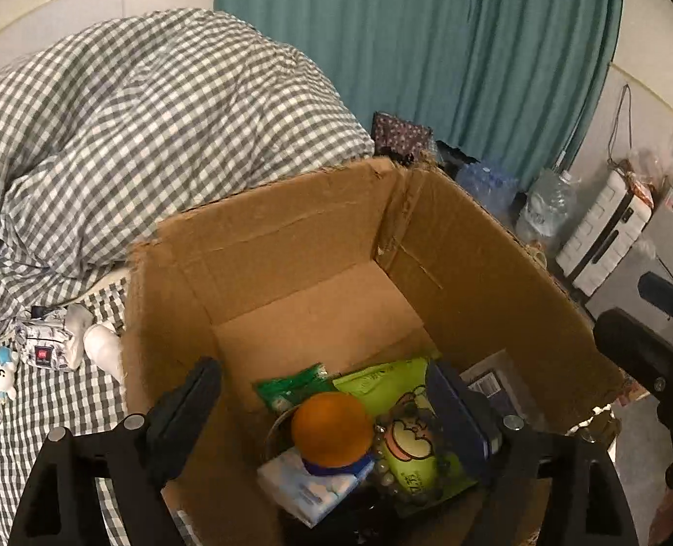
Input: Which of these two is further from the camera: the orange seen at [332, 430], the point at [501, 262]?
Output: point at [501, 262]
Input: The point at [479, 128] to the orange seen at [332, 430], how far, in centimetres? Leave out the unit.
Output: 223.7
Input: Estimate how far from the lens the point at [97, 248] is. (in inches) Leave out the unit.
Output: 10.7
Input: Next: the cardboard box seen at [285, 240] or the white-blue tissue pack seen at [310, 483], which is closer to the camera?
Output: white-blue tissue pack
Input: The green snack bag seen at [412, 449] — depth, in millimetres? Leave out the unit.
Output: 200
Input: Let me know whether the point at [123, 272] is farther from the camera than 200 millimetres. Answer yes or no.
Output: yes
